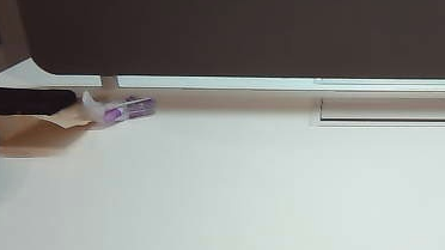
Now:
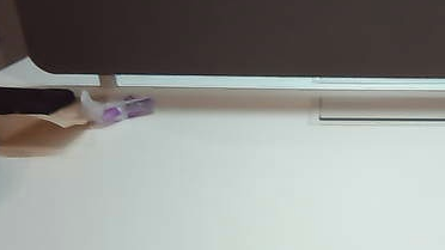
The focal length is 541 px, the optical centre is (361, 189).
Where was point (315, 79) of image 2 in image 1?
[315, 80]
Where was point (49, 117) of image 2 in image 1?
[50, 118]
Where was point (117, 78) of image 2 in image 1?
[119, 79]
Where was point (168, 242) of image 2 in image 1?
[168, 242]
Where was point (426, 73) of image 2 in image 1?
[426, 74]
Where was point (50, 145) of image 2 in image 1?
[51, 145]
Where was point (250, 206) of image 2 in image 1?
[250, 206]
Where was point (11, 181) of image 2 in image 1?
[12, 181]
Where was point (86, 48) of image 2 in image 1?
[87, 49]
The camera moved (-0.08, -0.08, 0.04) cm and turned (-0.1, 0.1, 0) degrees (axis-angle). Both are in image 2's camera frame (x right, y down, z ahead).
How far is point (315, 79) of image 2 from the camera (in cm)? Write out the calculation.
In image 1: (315, 80)
Lens distortion: small
Without the rotation = (315, 80) rotated by (0.1, -0.1, 0) degrees = (314, 79)
Shift in x = 314 - 315 = -1 px, too small to triangulate
Depth ≈ 83.3 cm
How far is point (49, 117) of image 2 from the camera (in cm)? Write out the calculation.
In image 1: (50, 118)
Lens distortion: small
Without the rotation = (50, 118) rotated by (0.1, -0.1, 0) degrees = (49, 117)
Shift in x = 49 - 49 = 0 px, too small to triangulate
Depth ≈ 63.5 cm
